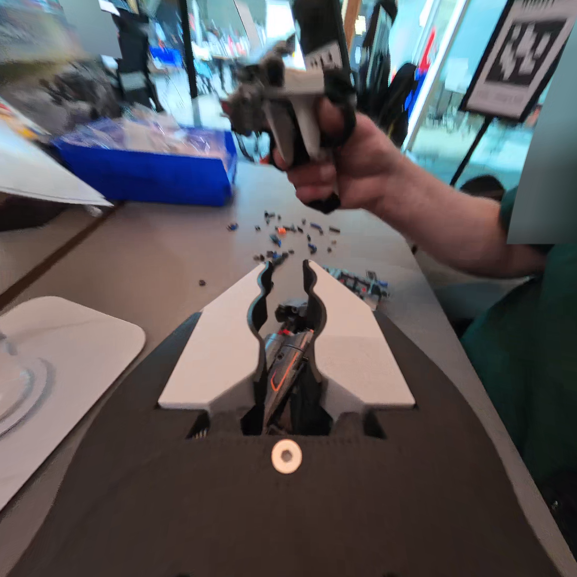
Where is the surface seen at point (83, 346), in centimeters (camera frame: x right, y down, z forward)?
(-22.3, 6.3, 26.3)

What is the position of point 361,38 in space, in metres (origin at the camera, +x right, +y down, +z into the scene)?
(0.994, -3.418, 3.315)

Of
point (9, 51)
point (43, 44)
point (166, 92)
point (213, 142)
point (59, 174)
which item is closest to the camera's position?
point (59, 174)

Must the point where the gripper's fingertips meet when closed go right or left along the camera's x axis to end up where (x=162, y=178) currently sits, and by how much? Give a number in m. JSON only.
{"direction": "left", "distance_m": 0.241}

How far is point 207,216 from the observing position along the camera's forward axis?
0.486 m

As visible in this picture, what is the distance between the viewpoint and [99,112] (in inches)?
20.78

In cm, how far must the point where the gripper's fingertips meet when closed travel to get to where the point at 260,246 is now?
29.4

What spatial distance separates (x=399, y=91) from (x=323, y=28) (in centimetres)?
199.5

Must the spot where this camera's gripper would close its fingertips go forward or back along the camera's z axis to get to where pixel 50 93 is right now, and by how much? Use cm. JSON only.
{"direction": "forward", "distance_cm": 25.5}

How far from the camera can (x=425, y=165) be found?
3371 millimetres

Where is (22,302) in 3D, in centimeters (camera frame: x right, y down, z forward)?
(-32.7, 1.7, 29.8)

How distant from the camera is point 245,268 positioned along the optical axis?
389 millimetres

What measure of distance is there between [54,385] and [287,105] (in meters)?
0.328

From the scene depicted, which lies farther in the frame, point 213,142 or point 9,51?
point 213,142

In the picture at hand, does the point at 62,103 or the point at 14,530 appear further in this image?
the point at 62,103

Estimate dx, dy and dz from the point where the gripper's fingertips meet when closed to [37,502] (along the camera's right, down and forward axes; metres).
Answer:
(-0.185, 0.173, 0.027)

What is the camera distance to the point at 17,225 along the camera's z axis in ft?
1.276

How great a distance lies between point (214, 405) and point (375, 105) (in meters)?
2.260

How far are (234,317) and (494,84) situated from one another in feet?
4.090

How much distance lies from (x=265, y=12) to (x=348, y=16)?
9.138ft

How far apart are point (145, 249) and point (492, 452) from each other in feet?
1.476

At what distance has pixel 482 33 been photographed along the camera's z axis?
275.5 cm

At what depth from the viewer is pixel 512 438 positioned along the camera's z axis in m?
0.248

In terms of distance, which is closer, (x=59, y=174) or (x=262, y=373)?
(x=262, y=373)

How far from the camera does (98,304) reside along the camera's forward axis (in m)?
0.308

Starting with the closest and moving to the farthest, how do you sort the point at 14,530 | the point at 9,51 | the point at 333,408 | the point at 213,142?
1. the point at 333,408
2. the point at 14,530
3. the point at 9,51
4. the point at 213,142

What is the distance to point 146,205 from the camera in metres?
0.491
